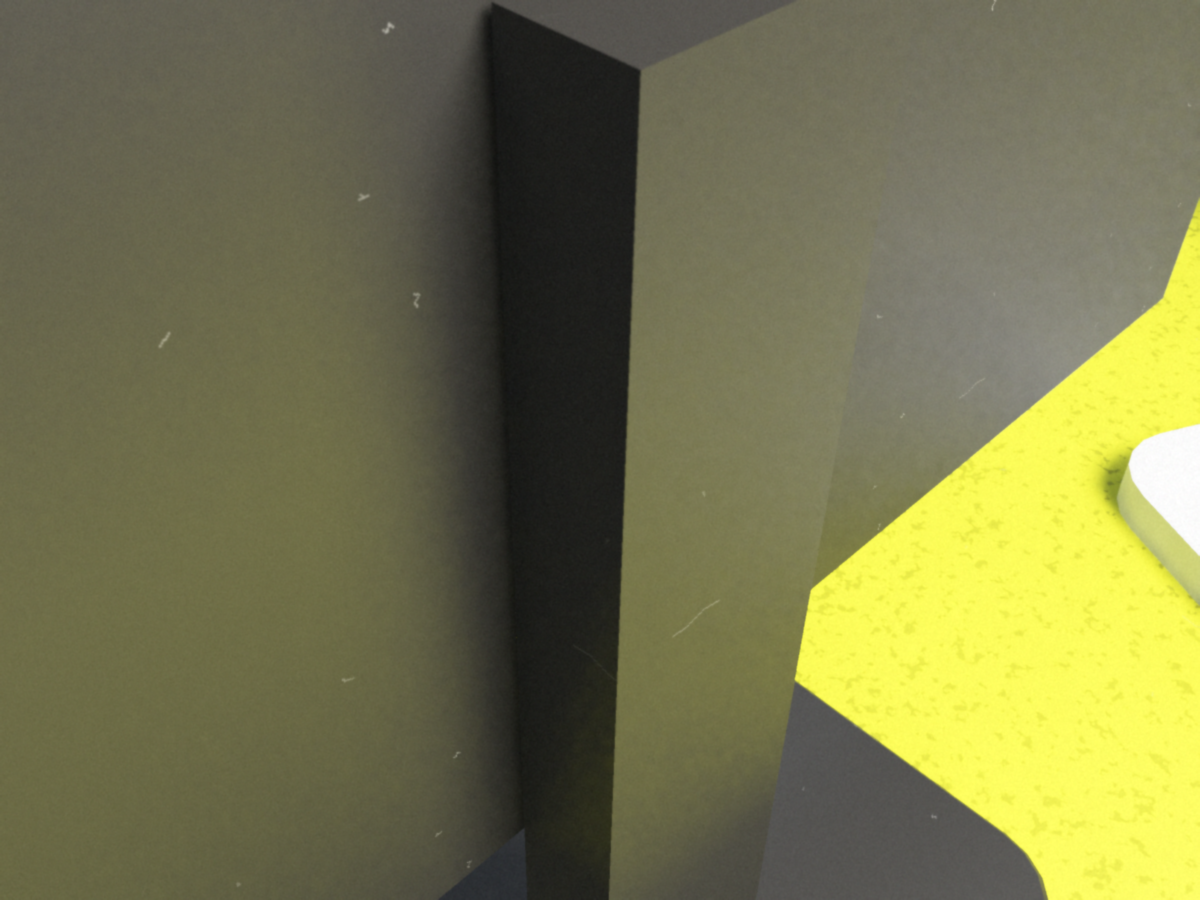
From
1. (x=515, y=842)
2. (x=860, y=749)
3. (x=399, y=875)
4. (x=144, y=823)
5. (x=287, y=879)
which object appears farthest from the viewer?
(x=860, y=749)

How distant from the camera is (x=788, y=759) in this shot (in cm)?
40.2

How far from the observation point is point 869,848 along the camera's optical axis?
14.95 inches

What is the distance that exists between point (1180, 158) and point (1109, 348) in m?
0.21

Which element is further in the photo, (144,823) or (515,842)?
(515,842)

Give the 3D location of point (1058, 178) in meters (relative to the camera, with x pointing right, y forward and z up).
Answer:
(0.110, 0.319, 0.065)

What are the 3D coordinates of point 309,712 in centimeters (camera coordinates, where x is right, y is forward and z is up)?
(-4.5, 20.7, -4.1)

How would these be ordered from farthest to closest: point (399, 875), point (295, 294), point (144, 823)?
point (399, 875) → point (144, 823) → point (295, 294)

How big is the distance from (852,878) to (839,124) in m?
0.25

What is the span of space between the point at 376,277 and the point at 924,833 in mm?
279

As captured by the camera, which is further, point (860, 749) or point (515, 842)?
point (860, 749)

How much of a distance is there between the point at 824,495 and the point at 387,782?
0.09m

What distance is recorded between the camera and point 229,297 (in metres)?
0.16

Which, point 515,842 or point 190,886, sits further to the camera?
point 515,842

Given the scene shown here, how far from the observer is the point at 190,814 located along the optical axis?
198mm

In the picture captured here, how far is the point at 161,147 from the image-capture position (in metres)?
0.14

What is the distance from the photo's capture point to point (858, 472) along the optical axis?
31.9cm

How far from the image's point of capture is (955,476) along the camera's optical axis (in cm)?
51.3

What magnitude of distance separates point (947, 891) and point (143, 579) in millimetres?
276

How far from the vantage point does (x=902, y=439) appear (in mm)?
329

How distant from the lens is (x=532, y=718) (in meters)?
0.25

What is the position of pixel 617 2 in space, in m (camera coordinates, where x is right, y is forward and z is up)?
(0.002, 0.161, 0.054)

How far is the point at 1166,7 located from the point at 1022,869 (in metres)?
0.23
